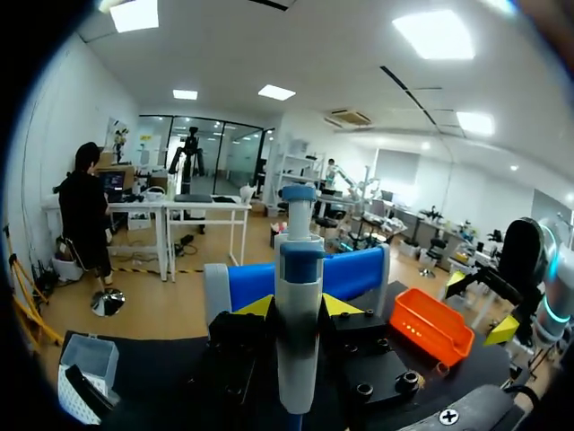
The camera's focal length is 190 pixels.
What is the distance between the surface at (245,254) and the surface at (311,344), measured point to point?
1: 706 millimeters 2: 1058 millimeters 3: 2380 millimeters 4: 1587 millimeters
3
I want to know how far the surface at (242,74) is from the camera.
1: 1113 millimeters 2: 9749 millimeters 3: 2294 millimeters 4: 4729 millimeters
3
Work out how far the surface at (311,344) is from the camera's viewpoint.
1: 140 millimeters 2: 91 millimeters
2
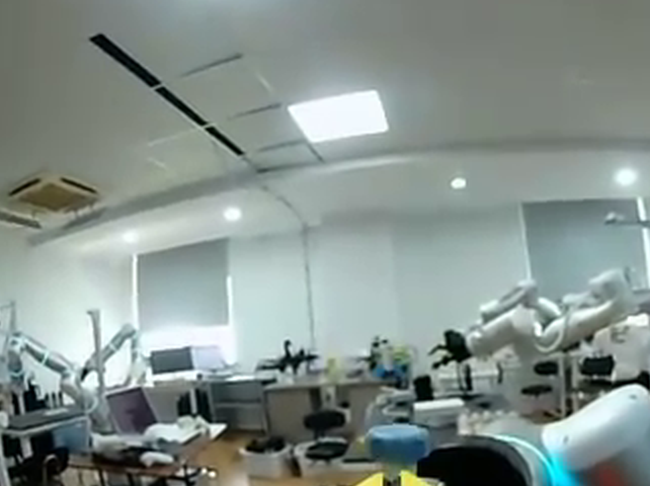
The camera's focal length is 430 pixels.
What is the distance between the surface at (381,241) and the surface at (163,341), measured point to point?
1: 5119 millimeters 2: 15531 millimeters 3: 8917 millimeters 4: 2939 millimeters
4
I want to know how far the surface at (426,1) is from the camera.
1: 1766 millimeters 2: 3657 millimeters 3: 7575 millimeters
1
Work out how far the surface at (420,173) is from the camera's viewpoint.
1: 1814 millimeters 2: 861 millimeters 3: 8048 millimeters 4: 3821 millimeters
4
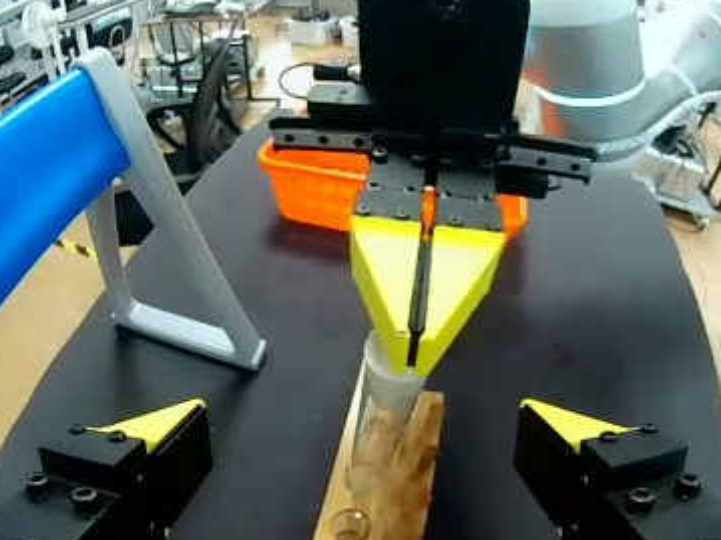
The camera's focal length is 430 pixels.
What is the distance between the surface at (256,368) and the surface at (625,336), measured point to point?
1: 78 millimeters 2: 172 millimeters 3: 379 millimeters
3
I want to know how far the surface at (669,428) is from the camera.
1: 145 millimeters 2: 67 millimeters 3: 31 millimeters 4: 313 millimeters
4
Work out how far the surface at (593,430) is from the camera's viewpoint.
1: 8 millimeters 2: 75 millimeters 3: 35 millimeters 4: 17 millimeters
2
